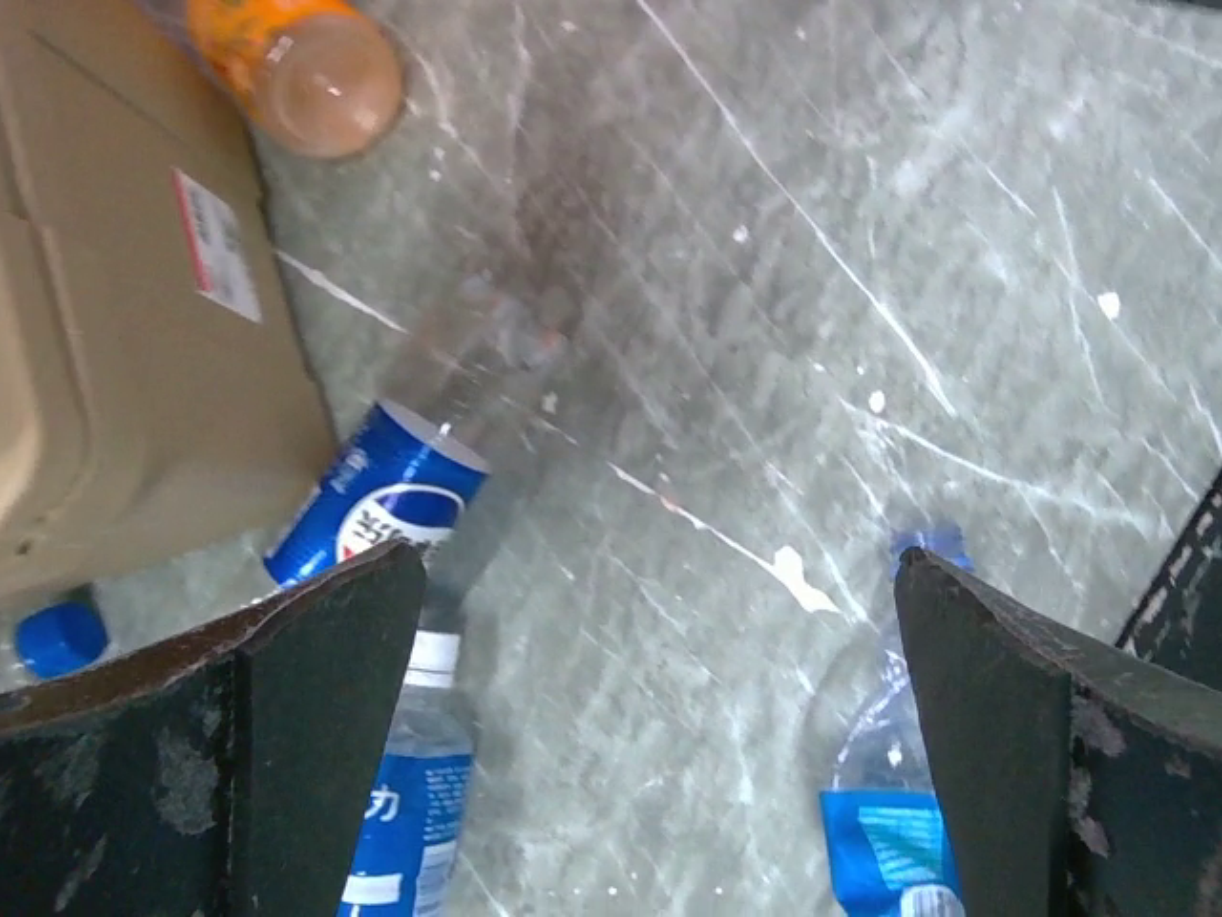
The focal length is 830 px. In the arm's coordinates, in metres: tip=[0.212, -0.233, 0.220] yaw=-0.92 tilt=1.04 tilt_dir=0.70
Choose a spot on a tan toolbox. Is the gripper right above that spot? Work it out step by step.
Tan toolbox: pixel (109, 430)
Where the gripper would land: (715, 578)
Gap right in the image ≈ -0.142 m
Gap up in the image ≈ 0.033 m
Image right, in the arm's axes = (cos(yaw), sin(yaw)) = (cos(-0.92), sin(-0.92)) = (0.606, -0.796)
Image up, in the arm's axes = (-sin(yaw), cos(yaw)) = (0.796, 0.606)
Move = gap right × image right + gap up × image up = -0.142 × (0.606, -0.796) + 0.033 × (0.796, 0.606) = (-0.060, 0.133) m
New position = tip + move = (0.212, -0.233) + (-0.060, 0.133) = (0.152, -0.100) m
Length of the move = √((-0.060)² + 0.133²) = 0.146 m
Lined up (within 0.02 m)? 0.146 ≥ 0.02, so no
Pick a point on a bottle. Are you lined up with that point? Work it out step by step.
Bottle: pixel (401, 868)
Where the gripper would land: (715, 578)
Gap right in the image ≈ -0.112 m
Gap up in the image ≈ -0.107 m
Image right, in the arm's axes = (cos(yaw), sin(yaw)) = (cos(-0.92), sin(-0.92)) = (0.606, -0.796)
Image up, in the arm's axes = (-sin(yaw), cos(yaw)) = (0.796, 0.606)
Move = gap right × image right + gap up × image up = -0.112 × (0.606, -0.796) + (-0.107) × (0.796, 0.606) = (-0.153, 0.024) m
New position = tip + move = (0.212, -0.233) + (-0.153, 0.024) = (0.059, -0.209) m
Length of the move = √((-0.153)² + 0.024²) = 0.155 m
Lined up (within 0.02 m)? 0.155 ≥ 0.02, so no
